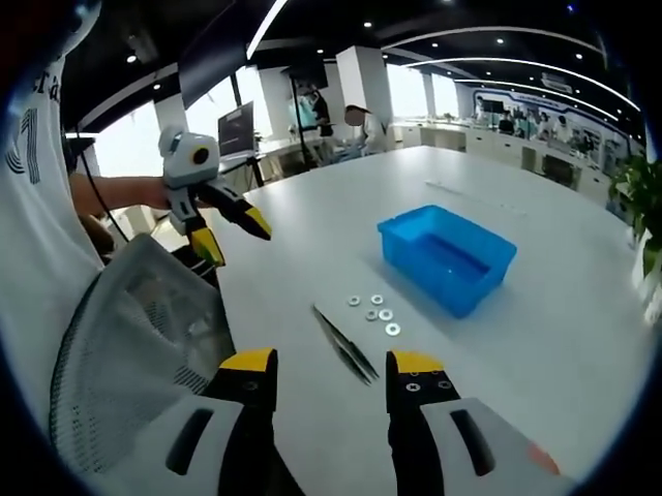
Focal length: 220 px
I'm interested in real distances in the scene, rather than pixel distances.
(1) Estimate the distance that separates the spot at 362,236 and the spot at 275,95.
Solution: 14.2 ft
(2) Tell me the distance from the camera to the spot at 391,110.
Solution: 12.2 ft
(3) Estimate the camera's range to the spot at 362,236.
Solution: 1.2 ft
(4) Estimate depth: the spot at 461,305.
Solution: 0.6 ft
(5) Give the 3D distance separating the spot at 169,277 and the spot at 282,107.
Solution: 14.2 ft
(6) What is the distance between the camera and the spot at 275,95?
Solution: 10.8 ft
